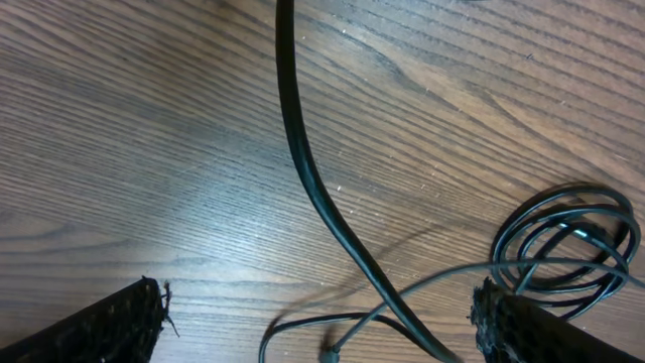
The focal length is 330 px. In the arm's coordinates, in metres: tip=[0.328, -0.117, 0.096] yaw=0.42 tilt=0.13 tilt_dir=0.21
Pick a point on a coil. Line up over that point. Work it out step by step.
Coil: pixel (583, 231)
Spot straight below the gripper: (299, 156)
Gap right in the image ≈ 0.201 m
Gap up in the image ≈ -0.062 m
Image right, in the arm's axes = (cos(yaw), sin(yaw)) = (cos(0.42), sin(0.42)) = (0.913, 0.408)
Image up, in the arm's axes = (-sin(yaw), cos(yaw)) = (-0.408, 0.913)
Move = gap right × image right + gap up × image up = 0.201 × (0.913, 0.408) + (-0.062) × (-0.408, 0.913) = (0.209, 0.025) m
Target = tip + move = (0.328, -0.117) + (0.209, 0.025) = (0.537, -0.092) m
Distance to move = √(0.209² + 0.025²) = 0.210 m
Lined up before moving (within 0.02 m)? 0.210 ≥ 0.02, so no
